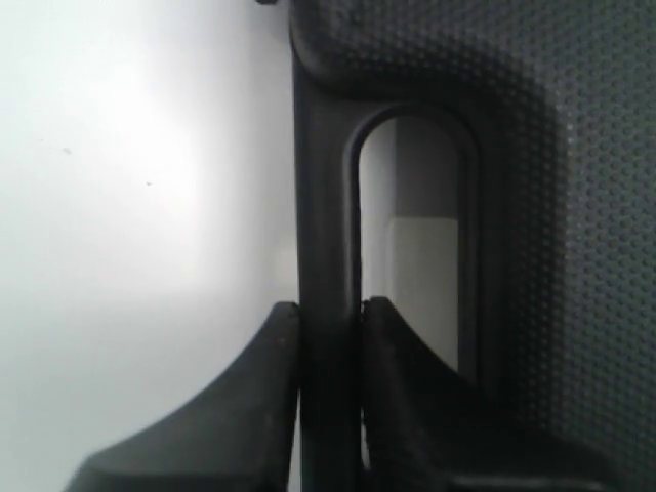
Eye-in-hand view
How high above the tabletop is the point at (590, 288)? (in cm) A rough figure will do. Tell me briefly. It's 5 cm up.
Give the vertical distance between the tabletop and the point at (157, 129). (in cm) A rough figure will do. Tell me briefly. It's 0 cm up.
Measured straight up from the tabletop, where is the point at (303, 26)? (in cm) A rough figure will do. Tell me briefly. Its height is 5 cm.
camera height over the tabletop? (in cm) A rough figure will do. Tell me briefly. The camera is at 15 cm.
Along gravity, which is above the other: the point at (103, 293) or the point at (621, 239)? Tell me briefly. It's the point at (621, 239).
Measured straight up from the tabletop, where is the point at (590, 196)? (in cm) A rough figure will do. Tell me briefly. Its height is 5 cm.
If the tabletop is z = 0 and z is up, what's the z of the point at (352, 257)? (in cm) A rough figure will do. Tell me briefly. Its height is 4 cm.
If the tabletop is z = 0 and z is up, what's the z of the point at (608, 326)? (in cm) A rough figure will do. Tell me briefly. It's 5 cm up.
